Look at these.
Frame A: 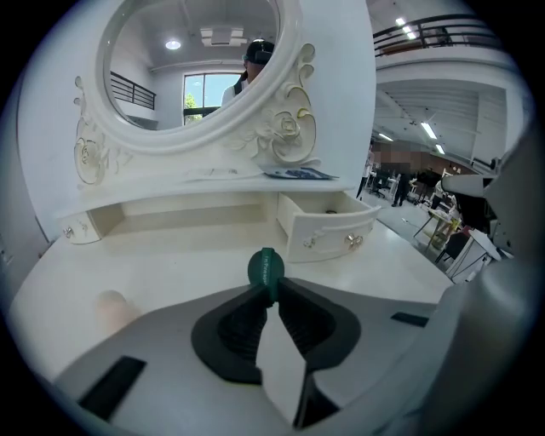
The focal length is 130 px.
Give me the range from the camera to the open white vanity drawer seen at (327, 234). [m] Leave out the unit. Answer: 0.15
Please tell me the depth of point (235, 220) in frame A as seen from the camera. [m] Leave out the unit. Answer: 0.26
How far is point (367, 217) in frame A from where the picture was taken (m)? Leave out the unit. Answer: 0.16
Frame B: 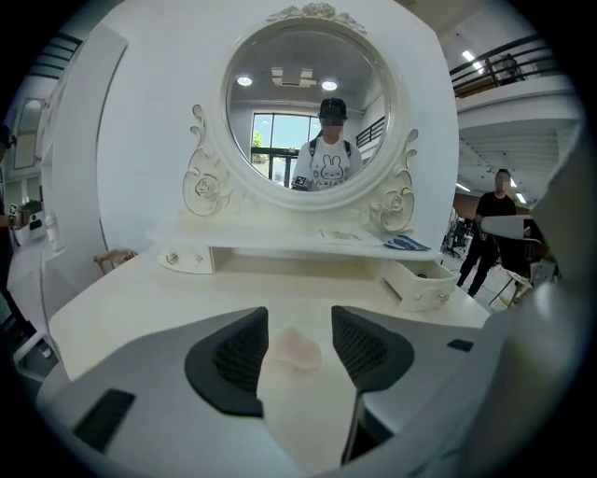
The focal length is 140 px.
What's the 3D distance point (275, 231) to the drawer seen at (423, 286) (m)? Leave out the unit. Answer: 0.32
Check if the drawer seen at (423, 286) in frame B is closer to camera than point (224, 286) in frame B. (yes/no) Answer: yes
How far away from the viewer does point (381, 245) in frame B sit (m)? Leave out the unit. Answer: 0.29
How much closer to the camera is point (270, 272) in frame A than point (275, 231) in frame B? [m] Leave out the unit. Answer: 0.21
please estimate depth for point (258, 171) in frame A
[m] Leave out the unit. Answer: 0.23
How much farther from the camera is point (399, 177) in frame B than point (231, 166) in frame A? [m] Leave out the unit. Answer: 0.06
